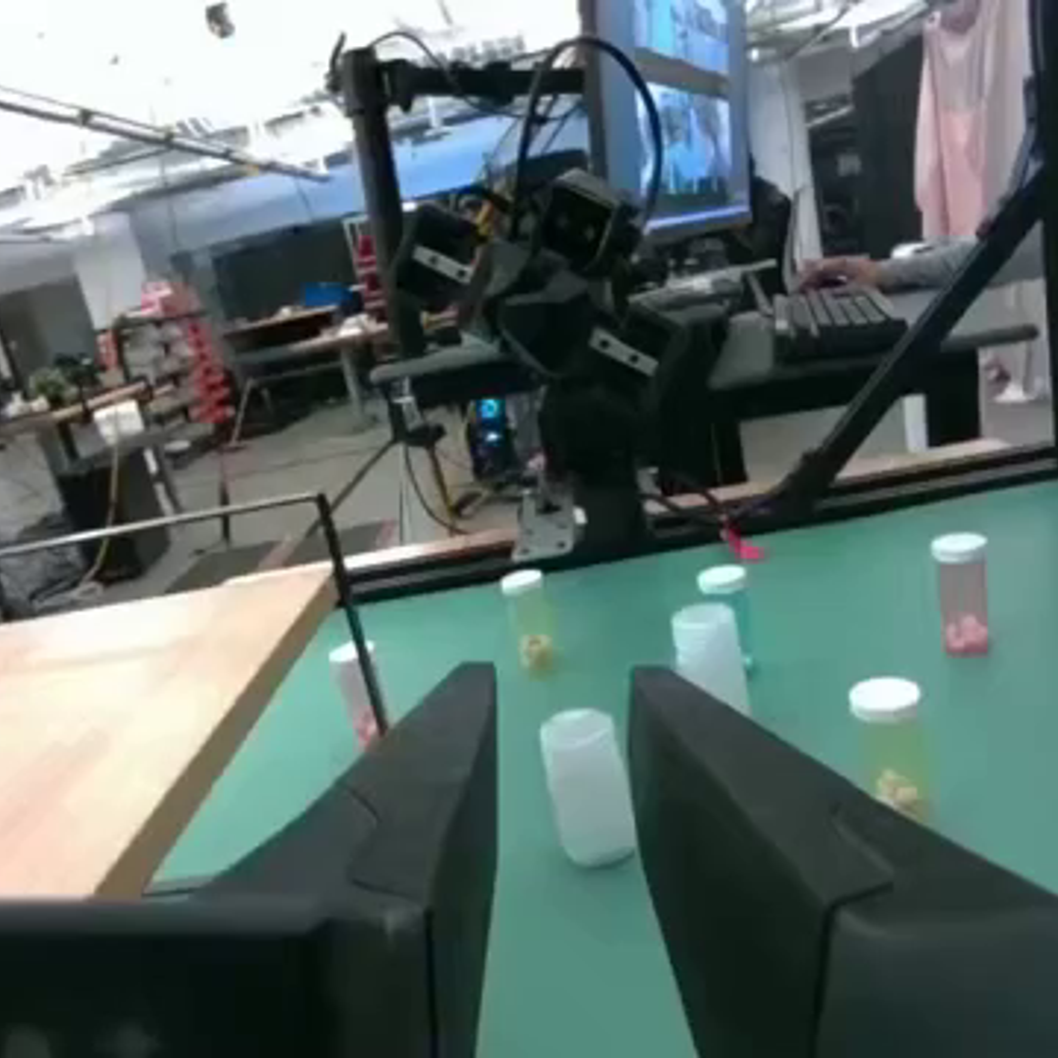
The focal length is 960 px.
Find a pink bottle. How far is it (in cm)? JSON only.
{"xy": [956, 571], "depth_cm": 50.1}
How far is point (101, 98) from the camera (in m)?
4.423
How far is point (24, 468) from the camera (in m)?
4.387
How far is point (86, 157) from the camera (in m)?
4.504
